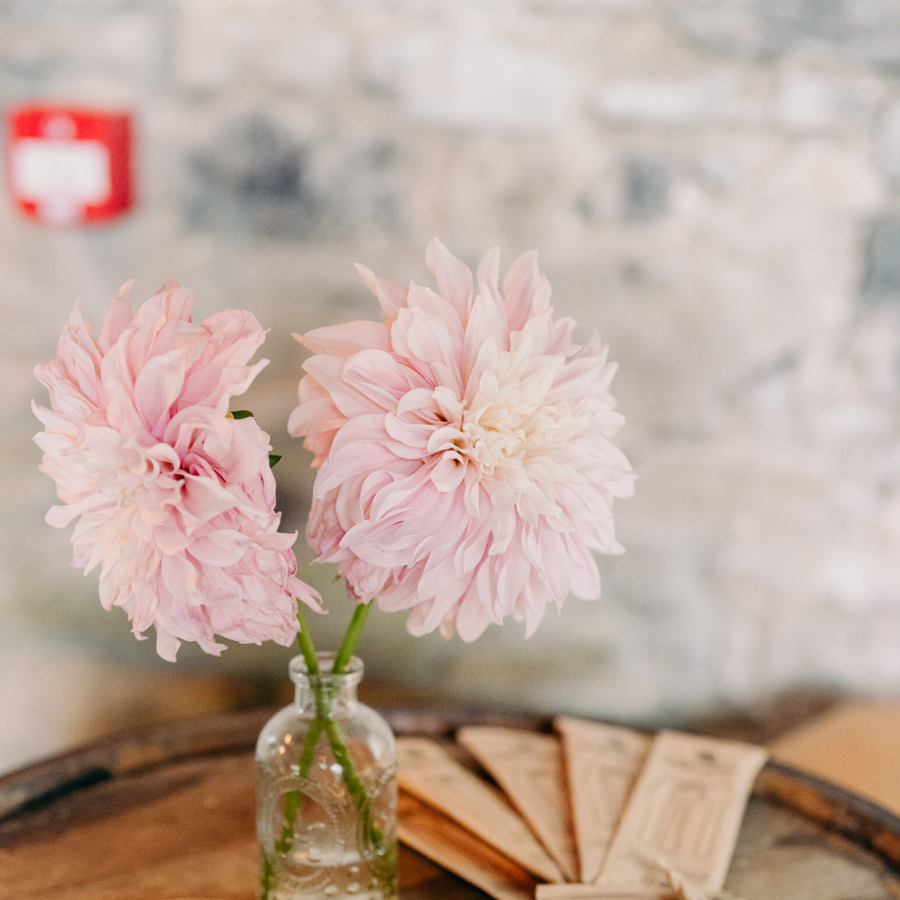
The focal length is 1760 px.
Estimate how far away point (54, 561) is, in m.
1.331
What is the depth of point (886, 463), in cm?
130.5
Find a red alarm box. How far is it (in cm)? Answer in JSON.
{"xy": [69, 163], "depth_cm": 120.8}
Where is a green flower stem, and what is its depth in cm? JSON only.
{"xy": [327, 730], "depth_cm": 84.1}
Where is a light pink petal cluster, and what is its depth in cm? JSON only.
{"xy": [462, 448], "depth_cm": 73.8}
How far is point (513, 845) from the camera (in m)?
0.941
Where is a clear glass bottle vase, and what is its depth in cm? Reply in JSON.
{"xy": [327, 806], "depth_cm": 85.0}
